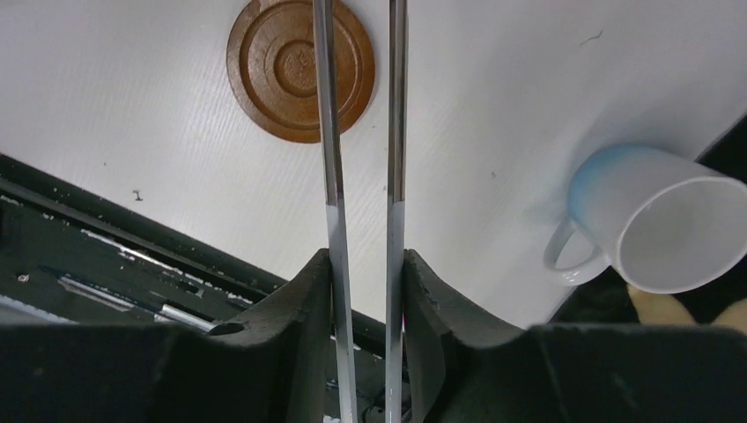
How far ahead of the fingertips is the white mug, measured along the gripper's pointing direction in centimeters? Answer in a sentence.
The remaining forward travel before the fingers are even with the white mug is 10.8 centimeters.
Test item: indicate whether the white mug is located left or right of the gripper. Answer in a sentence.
To bring the tool in line with the white mug, nudge it right.
